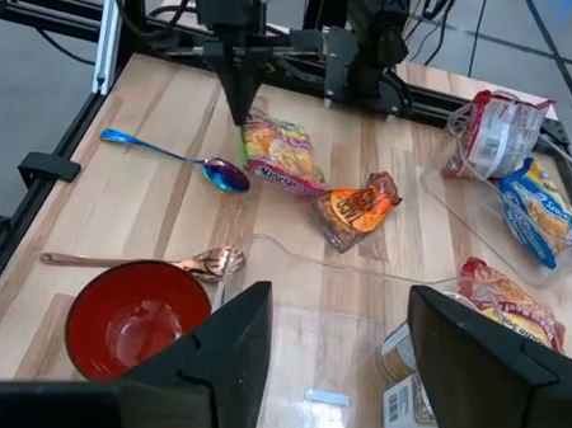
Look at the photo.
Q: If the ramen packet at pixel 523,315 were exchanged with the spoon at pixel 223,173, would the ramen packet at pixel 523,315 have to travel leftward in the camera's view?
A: yes
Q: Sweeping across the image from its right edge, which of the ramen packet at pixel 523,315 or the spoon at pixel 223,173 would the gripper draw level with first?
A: the ramen packet
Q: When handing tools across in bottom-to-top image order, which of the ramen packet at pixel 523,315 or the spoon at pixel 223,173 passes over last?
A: the spoon
